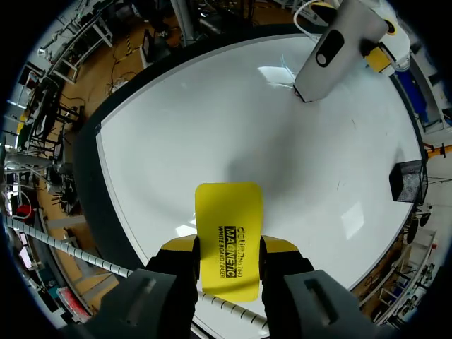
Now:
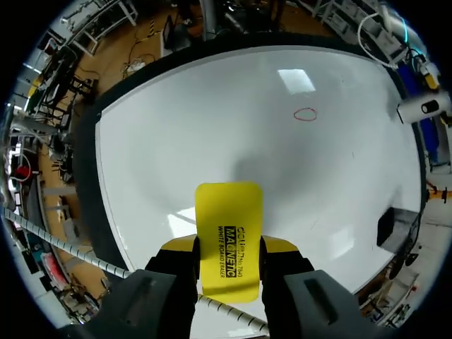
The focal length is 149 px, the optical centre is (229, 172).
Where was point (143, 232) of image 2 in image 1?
[168, 234]
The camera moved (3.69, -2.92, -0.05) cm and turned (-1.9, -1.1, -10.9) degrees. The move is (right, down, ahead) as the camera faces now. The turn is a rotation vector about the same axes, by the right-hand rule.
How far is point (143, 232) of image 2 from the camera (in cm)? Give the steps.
In image 1: (168, 234)
Lens distortion: too large to triangulate
Depth by eye ≈ 19.6 cm
